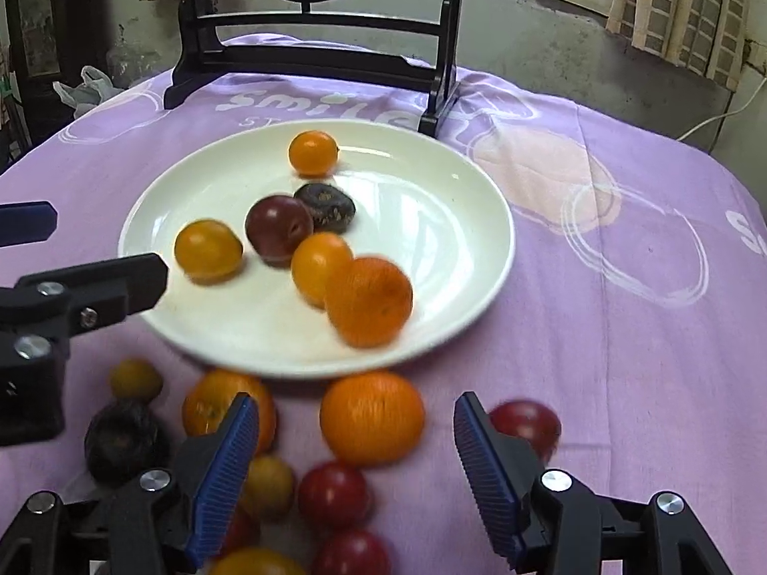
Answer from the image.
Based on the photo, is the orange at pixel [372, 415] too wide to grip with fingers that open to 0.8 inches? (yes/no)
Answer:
Yes.
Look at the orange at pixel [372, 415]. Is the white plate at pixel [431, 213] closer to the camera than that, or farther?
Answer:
Farther.
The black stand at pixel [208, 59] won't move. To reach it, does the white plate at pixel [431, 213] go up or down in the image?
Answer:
Up.
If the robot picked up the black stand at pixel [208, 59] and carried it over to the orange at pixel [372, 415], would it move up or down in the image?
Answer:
Down.
